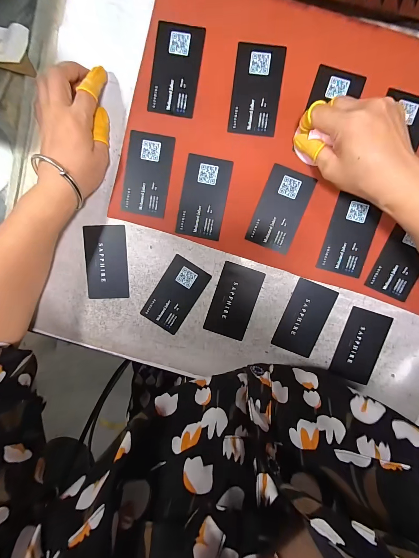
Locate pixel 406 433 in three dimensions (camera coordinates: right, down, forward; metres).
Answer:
(0.138, 0.108, 0.174)

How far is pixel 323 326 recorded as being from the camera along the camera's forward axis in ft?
0.98

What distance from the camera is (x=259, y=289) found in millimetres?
296

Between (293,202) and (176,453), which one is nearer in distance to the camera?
(176,453)

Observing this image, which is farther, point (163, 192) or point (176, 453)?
point (163, 192)

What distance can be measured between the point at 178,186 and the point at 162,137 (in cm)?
5.5

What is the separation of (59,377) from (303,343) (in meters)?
1.29

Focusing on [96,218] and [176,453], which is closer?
[176,453]

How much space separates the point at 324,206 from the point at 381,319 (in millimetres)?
150

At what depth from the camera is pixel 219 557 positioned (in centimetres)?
12.7

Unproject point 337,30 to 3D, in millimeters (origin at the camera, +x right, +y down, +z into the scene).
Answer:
(130, -251, 252)

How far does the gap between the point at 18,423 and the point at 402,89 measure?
0.47m

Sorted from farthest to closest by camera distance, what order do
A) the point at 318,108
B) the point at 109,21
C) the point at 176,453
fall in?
the point at 109,21 > the point at 318,108 > the point at 176,453

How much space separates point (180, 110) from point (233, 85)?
6.1 cm

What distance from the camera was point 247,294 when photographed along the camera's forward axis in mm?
298

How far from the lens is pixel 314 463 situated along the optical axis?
0.18 meters

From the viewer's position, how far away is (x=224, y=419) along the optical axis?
0.597 ft

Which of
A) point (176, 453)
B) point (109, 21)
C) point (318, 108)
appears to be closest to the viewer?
point (176, 453)

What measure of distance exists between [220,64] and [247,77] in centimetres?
3.0

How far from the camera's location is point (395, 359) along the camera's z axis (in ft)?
0.98

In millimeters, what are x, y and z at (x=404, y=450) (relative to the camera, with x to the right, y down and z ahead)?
(130, 114, 166)

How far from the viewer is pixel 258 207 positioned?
276 mm

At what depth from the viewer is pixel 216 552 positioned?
12.7cm
